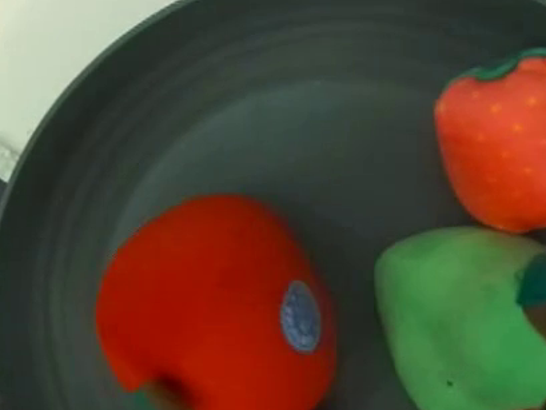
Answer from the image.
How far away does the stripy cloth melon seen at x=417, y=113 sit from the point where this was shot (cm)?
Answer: I don't see a stripy cloth melon.
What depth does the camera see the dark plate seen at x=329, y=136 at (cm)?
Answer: 36.1 cm or so.
